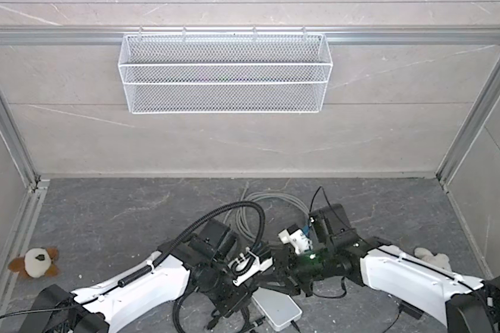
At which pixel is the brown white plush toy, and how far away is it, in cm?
(37, 263), 101.9 cm
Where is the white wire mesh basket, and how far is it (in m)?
(184, 62), 0.942 m
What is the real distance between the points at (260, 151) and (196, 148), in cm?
17.7
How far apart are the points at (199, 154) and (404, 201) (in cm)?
57.7
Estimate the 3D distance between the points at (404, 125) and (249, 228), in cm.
49.3
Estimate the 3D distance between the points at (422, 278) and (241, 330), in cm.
44.8
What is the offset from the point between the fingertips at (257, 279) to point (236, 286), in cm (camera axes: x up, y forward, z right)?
0.2, -9.1, -4.7
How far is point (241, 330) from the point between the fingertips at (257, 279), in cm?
12.6
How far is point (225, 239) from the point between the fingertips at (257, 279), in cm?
18.7
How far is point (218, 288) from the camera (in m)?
0.765
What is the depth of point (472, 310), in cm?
49.2
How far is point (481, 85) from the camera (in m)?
1.058
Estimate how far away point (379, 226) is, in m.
1.126
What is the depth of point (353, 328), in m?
0.949
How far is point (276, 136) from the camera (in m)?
1.176
